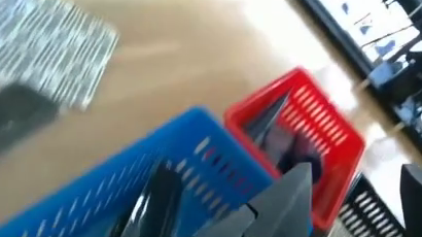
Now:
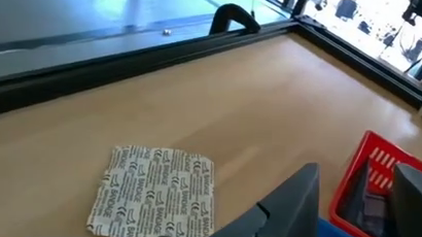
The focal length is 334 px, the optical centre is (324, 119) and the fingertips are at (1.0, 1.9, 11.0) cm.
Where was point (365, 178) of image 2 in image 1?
[278, 109]
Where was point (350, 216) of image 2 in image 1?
[250, 134]
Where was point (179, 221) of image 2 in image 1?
[51, 76]
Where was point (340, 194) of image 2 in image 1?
[242, 107]
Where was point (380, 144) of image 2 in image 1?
[307, 85]
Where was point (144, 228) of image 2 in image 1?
[0, 66]
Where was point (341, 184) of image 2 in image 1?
[247, 100]
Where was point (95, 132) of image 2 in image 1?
out of view
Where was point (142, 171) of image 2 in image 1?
[22, 11]
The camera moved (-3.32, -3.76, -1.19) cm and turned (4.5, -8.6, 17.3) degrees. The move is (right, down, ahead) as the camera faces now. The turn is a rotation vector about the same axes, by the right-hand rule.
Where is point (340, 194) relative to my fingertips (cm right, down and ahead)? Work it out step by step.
Same point in image 1: (242, 107)
Lens distortion: small
With the camera's turn undone = (242, 107) rotated by (-4.5, 8.6, -17.3) degrees = (297, 150)
Shift in y = 150 - 194 = -44 px
Pixels from centre = 150 - 119 = 31 px
Depth = (focal length · move down - pixels from centre · move ahead) / shift = (334 · (-3.76) - 31 · (-1.19)) / (-44) = (-1255.84 - (-36.89)) / (-44) = -1218.95 / (-44) = 27.7 cm
Right of the camera = (x - centre x) · depth / focal length = (340 - 324) · 27.7 / 334 = 1.3 cm
Down from the camera = (y - centre y) · depth / focal length = (194 - 119) · 27.7 / 334 = 6.2 cm
Offset = (right, down, depth) - fingertips = (1.3, 6.2, 27.7) - (1.0, 1.9, 11.0) = (0.3, 4.3, 16.7) cm
Between the fingers? no
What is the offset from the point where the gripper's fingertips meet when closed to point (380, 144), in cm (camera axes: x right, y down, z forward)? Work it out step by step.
Same point in image 1: (307, 85)
Lens distortion: small
With the camera's turn undone = (307, 85) rotated by (-4.5, 8.6, -17.3) degrees = (351, 110)
Shift in y = 110 - 144 = -34 px
Pixels from centre = 110 - 119 = -9 px
Depth = (focal length · move down - pixels from centre · move ahead) / shift = (334 · (-3.76) - (-9) · (-1.19)) / (-34) = (-1255.84 - 10.71) / (-34) = -1266.55 / (-34) = 37.3 cm
Right of the camera = (x - centre x) · depth / focal length = (380 - 324) · 37.3 / 334 = 6.3 cm
Down from the camera = (y - centre y) · depth / focal length = (144 - 119) · 37.3 / 334 = 2.8 cm
Offset = (right, down, depth) - fingertips = (6.3, 2.8, 37.3) - (1.0, 1.9, 11.0) = (5.3, 0.9, 26.3) cm
Between the fingers? no
